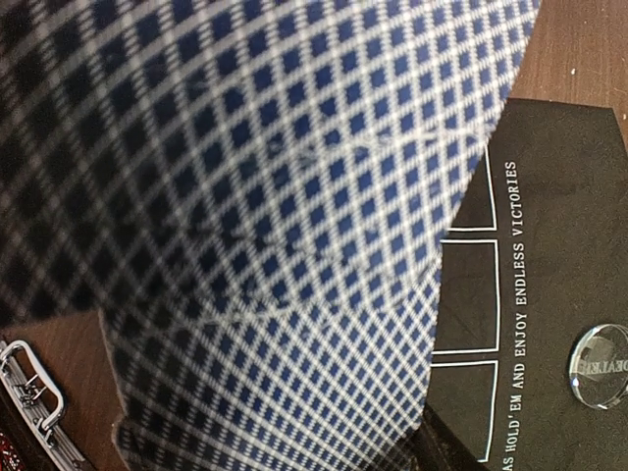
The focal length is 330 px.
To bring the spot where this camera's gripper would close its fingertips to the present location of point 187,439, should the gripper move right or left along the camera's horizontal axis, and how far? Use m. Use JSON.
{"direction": "left", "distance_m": 0.022}

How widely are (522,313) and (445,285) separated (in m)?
0.056

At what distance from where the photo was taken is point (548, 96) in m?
0.213

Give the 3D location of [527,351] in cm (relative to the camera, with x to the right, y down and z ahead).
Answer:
(13.1, 6.8, 17.7)

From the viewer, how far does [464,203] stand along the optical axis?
7.94 inches

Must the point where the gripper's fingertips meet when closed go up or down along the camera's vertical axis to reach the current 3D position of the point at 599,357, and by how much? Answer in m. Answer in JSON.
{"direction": "down", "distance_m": 0.025}

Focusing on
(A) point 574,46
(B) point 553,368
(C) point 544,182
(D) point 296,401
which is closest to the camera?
(D) point 296,401

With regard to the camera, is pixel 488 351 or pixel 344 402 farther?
pixel 488 351

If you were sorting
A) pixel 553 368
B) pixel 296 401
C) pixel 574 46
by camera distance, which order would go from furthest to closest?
1. pixel 574 46
2. pixel 553 368
3. pixel 296 401

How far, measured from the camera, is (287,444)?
0.053 m

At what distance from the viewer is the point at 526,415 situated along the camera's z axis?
6.63 inches

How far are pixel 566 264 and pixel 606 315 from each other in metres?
0.052

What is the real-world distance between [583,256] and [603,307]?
4.0cm

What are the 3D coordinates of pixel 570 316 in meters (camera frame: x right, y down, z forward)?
(0.166, 0.048, 0.176)

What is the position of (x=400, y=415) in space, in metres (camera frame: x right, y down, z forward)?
(0.017, 0.037, 0.064)

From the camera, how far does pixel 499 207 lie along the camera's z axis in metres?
0.197

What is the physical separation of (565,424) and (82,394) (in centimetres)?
38.3

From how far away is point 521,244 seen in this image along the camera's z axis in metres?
0.190

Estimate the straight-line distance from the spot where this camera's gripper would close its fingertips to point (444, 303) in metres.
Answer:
0.124

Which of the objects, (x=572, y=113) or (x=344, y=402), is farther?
(x=572, y=113)

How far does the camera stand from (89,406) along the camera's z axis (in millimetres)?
215

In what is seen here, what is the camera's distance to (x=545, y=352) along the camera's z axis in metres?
0.175

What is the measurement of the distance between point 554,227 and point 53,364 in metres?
0.437

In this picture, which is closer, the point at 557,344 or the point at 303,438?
the point at 303,438

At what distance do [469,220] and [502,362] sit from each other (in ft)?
0.310

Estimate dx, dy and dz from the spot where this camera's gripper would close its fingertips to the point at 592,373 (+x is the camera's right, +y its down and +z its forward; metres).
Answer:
(0.183, 0.035, 0.069)

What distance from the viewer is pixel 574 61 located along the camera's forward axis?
21.7cm
